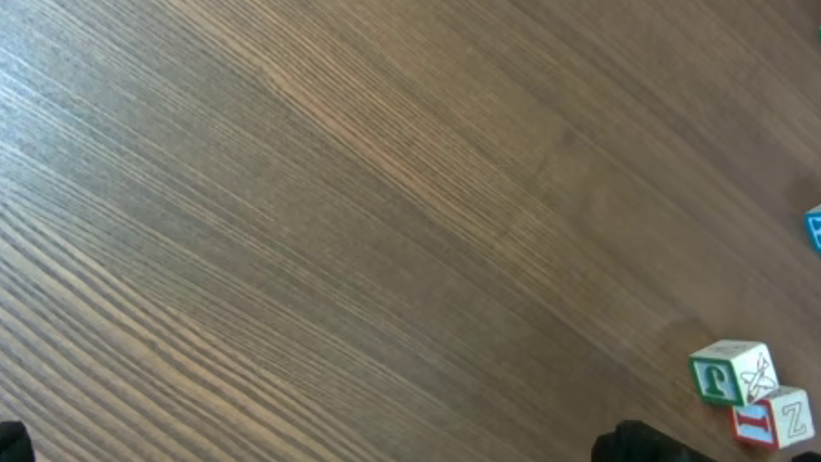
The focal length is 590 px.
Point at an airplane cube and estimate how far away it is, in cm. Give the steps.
Location: (734, 373)
Opposite edges: (723, 339), (743, 404)
Size in pixels = √((743 − 723)² + (404 − 339)²) = 68 px
True size ≈ 4.0 cm
Depth = focal length × true size ÷ size in pixels = 590 × 4.0 ÷ 68 = 34.7 cm
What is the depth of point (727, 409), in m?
0.375
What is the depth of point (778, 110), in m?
0.415
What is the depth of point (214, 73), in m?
0.302
